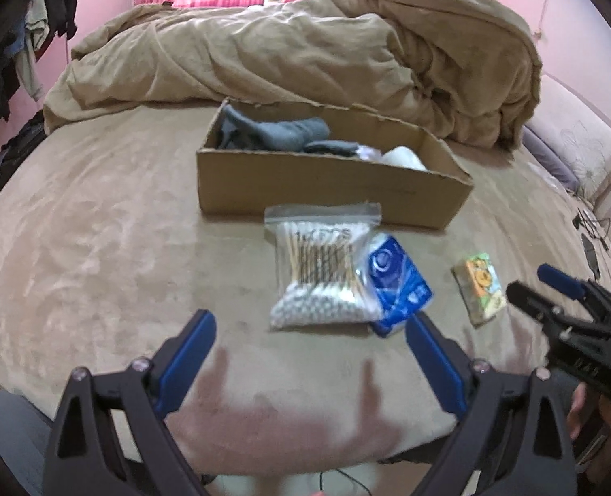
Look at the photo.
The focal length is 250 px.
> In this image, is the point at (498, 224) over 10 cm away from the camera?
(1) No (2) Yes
2
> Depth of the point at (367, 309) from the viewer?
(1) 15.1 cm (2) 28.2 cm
1
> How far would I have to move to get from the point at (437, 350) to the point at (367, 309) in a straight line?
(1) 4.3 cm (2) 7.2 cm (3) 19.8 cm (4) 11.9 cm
2
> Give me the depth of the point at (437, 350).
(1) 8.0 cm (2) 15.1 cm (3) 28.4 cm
1
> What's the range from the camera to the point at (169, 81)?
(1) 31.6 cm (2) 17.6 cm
1
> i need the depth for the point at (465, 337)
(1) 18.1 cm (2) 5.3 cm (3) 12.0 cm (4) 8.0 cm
1
